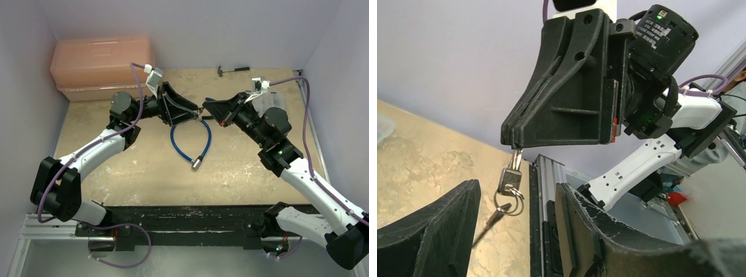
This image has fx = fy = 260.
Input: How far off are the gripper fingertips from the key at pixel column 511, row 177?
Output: 0.006 metres
